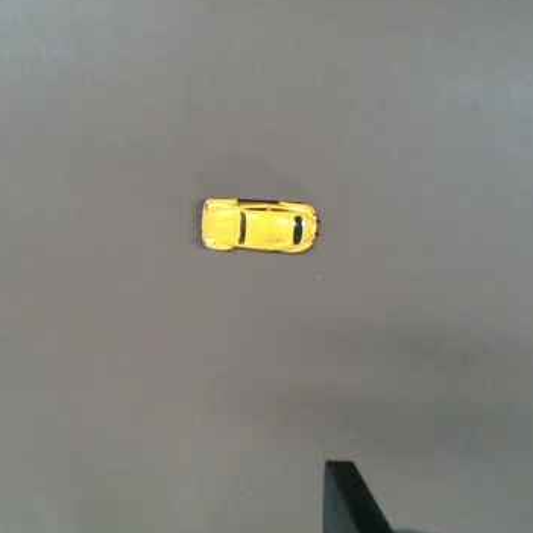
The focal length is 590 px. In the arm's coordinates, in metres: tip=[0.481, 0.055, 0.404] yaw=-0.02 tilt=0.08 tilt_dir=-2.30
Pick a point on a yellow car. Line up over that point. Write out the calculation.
Yellow car: pixel (233, 225)
Where the gripper would land: (201, 246)
Error right in the image ≈ 0.030 m
Error up in the image ≈ 0.025 m
Image right, in the arm's axes = (cos(yaw), sin(yaw)) = (cos(-0.02), sin(-0.02)) = (1.000, -0.020)
Image up, in the arm's axes = (-sin(yaw), cos(yaw)) = (0.020, 1.000)
Move = error right · image right + error up · image up = 0.030 · (1.000, -0.020) + 0.025 · (0.020, 1.000) = (0.030, 0.024) m
Goal = tip + move = (0.481, 0.055) + (0.030, 0.024) = (0.511, 0.079) m
Distance to move = √(0.030² + 0.024²) = 0.038 m
Lined up to begin with (within 0.02 m)? 0.038 ≥ 0.02, so no
